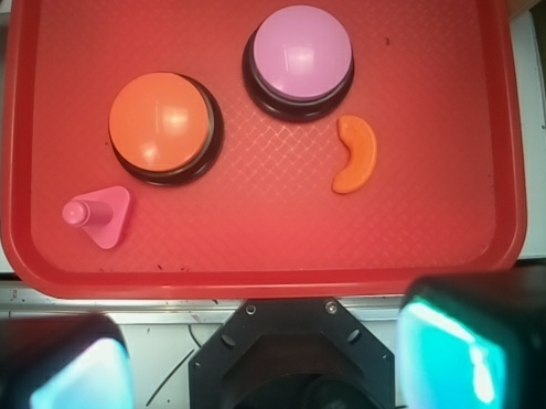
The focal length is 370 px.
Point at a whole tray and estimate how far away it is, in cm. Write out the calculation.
Position in the image: (260, 265)
Opposite edges: (4, 116), (518, 116)
Size in pixels = 518 - 4 = 514 px
Physical size ≈ 41.6 cm
Distance from the camera = focal length · physical size / size in pixels = 370 · 41.6 / 514 = 29.9 cm
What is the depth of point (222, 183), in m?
0.290
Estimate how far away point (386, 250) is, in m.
0.289
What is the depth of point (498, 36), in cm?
29.6
